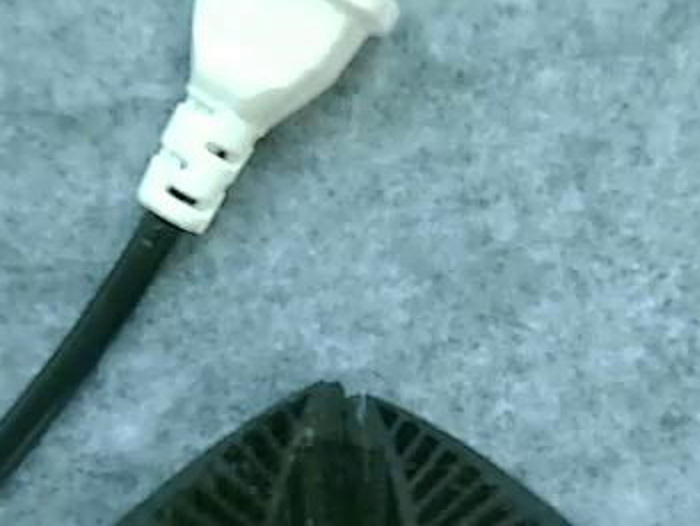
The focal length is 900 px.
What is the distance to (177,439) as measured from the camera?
12.2 centimetres

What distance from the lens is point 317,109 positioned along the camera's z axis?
0.122 metres

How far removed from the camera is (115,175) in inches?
4.83

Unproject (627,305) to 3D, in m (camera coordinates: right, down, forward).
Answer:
(0.037, 0.006, 0.119)

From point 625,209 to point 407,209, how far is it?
30 mm

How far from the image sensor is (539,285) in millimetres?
120

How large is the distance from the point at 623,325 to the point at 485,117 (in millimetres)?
34

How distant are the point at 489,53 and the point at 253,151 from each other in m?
0.035

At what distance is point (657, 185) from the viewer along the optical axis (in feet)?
0.392

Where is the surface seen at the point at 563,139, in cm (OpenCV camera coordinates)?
(2.9, -1.7, 12.0)

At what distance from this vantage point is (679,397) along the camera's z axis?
0.390 ft

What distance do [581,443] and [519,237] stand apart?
0.095 feet

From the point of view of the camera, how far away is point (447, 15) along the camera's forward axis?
0.397ft

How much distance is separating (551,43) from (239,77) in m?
0.042

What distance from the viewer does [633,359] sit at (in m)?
0.119

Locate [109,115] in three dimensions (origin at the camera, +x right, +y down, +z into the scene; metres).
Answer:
(-0.032, -0.020, 0.123)

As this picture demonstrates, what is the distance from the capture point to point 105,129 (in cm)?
12.3

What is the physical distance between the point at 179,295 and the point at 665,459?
0.225ft
